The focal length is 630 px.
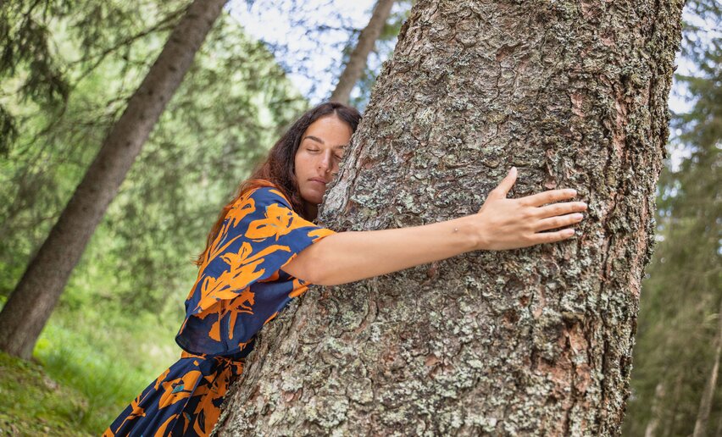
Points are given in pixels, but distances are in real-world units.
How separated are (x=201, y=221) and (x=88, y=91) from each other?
4.88 m

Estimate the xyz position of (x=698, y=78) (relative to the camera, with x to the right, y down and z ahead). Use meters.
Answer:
(4.15, -1.72, 7.78)

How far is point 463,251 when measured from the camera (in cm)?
160

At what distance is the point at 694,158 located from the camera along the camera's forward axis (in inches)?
328

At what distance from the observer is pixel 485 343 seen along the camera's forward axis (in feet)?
5.06

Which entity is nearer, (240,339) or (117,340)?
(240,339)

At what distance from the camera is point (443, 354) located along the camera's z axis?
156cm

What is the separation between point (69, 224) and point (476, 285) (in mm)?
4642

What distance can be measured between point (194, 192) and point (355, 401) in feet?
25.7

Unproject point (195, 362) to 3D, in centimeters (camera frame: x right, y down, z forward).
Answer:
(-58, 50, 220)

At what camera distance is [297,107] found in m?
7.93

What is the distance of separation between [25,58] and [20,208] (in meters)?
1.64

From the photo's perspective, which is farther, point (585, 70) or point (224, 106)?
point (224, 106)

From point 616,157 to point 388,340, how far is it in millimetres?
760

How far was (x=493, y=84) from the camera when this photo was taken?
5.79 ft

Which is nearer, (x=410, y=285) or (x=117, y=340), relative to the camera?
(x=410, y=285)

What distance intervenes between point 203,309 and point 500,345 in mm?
869

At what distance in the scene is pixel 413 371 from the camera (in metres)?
1.56

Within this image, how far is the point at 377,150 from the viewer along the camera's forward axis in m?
1.85

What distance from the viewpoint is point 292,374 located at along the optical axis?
167 cm

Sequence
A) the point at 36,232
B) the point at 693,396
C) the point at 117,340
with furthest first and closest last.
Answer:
the point at 117,340, the point at 693,396, the point at 36,232

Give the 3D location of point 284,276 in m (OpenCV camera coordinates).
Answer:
(-0.23, 0.17, 1.87)

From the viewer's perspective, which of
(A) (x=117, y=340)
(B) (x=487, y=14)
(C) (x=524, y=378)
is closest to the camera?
(C) (x=524, y=378)
